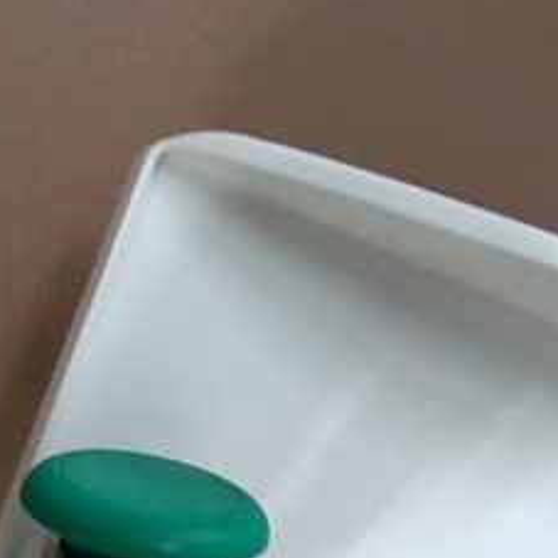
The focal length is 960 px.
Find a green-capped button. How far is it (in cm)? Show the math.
Position in the image: (146, 524)
Edge pixels: (20, 498), (263, 547)
Apparent size = √((263 - 20)² + (547 - 498)²) = 248 px
True size ≈ 3.6 cm
Distance = focal length · true size / apparent size = 960 · 3.6 / 248 = 13.9 cm
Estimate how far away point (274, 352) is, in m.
0.179
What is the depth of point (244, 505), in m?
0.143
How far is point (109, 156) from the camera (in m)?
0.251
